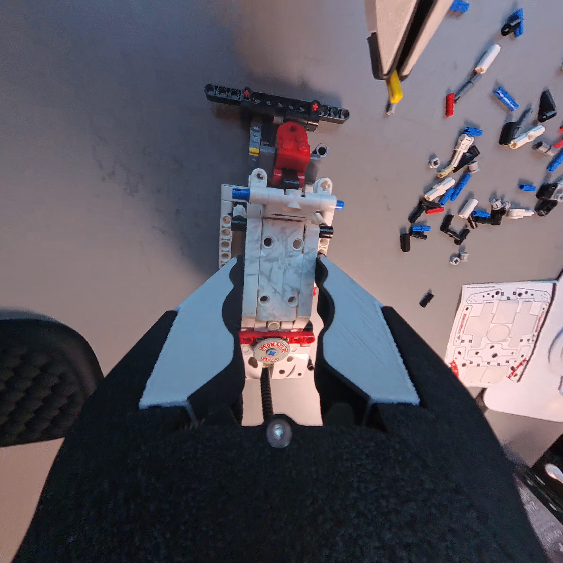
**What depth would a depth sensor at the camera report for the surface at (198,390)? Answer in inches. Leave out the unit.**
2.5

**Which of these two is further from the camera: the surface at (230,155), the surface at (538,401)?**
surface at (538,401)

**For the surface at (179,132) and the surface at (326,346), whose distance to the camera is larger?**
surface at (179,132)

